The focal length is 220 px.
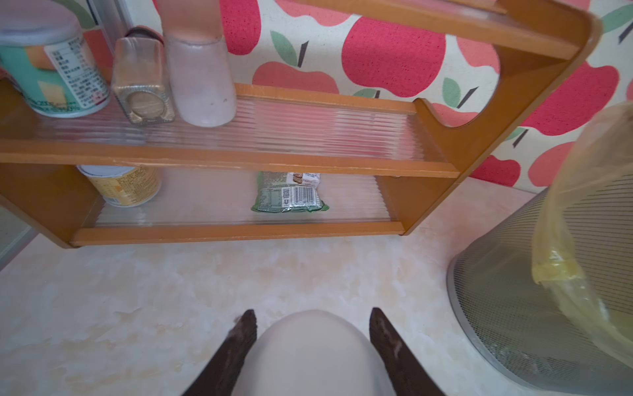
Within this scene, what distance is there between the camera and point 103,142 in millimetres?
207

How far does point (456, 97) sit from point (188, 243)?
549 mm

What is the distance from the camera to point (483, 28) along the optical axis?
0.150m

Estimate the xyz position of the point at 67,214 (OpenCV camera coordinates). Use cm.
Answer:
(-30.2, 2.4, 27.2)

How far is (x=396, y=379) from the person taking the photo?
0.067 metres

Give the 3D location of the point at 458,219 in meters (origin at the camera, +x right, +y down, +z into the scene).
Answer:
(0.298, 0.049, 0.451)

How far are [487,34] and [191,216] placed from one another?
0.384 m

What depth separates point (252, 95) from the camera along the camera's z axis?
0.291m

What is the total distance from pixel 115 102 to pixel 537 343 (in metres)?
0.525

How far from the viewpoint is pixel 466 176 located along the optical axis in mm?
273

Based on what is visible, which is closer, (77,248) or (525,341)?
(525,341)

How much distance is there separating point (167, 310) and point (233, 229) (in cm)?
11.8

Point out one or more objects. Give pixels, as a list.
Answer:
- pale round lid (314,357)

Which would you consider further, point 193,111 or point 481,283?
point 481,283

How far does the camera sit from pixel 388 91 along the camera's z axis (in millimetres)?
450

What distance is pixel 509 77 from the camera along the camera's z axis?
0.216m

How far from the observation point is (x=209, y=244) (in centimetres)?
32.6

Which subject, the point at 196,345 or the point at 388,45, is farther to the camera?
the point at 388,45
